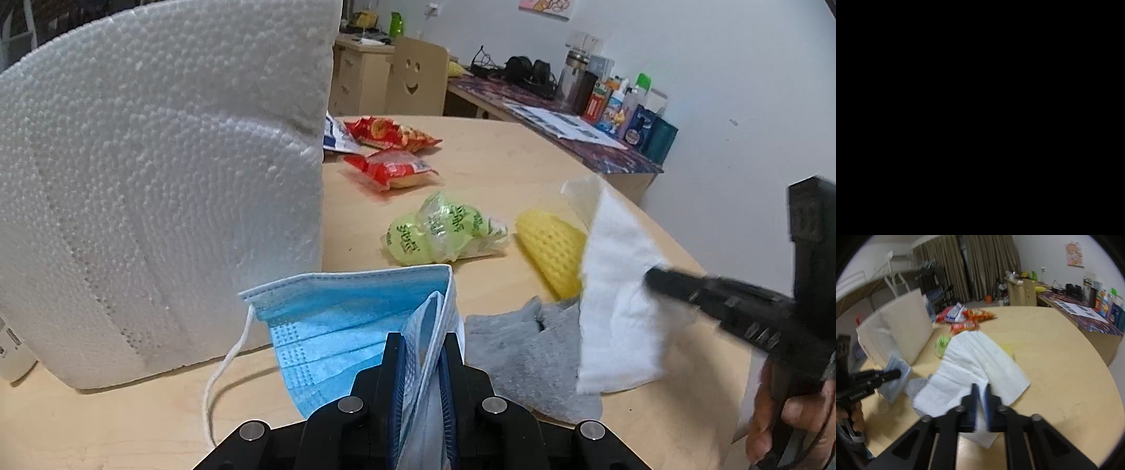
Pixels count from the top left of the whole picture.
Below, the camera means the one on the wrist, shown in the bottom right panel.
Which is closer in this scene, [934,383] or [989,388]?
[989,388]

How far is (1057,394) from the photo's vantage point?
5.31 inches

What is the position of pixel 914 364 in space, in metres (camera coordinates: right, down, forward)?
(-0.160, 0.017, 0.235)

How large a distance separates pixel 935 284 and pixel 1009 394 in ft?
13.071

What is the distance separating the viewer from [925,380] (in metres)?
0.140

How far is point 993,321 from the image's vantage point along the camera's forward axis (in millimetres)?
332

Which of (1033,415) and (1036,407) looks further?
(1036,407)

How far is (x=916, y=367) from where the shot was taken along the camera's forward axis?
227mm

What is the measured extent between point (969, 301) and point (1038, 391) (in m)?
3.725

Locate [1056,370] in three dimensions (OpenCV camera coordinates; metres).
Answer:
(0.138, 0.023, 0.166)

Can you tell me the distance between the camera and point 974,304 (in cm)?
293.9

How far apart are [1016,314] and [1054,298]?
0.456m

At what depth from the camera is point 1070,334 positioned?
235mm

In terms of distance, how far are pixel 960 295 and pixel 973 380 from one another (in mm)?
3709

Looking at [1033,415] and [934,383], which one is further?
[934,383]

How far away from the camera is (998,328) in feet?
0.965

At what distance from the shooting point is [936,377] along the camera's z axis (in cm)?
13.4

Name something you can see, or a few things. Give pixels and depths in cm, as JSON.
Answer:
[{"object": "towel", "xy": [973, 361], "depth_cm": 12.4}]
